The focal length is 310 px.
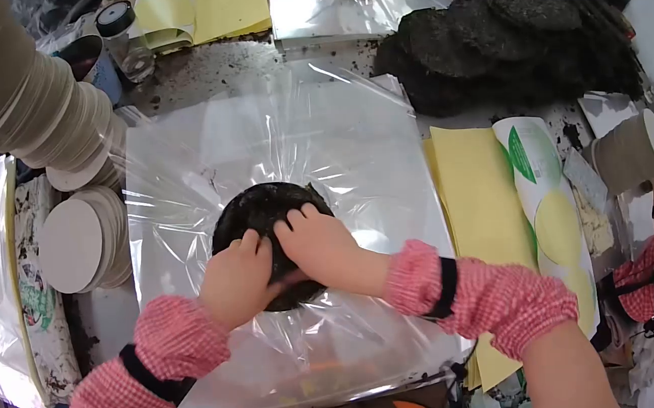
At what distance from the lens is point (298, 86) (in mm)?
547

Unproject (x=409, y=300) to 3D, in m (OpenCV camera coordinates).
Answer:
(0.087, 0.101, 0.308)

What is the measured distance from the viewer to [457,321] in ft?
0.938

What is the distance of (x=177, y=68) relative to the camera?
555 mm

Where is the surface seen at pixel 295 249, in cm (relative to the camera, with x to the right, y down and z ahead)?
(-3.8, 5.5, 37.3)

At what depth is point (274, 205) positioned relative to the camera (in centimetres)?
47.2

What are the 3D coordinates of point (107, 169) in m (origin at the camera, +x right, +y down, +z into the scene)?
(-0.366, -0.060, 0.427)

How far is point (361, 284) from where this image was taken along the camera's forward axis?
0.344m

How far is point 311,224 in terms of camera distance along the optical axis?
15.16 inches

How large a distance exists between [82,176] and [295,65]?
1.456ft

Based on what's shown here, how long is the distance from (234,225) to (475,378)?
49.8 centimetres

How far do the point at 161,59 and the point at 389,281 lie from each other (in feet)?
2.074

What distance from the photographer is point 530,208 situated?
50.8 cm

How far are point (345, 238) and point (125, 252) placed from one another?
345 mm

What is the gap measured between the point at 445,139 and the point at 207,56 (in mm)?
499

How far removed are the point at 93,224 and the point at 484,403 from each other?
1.262 meters

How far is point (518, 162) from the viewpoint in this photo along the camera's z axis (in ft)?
1.719

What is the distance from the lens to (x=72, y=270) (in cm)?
33.9
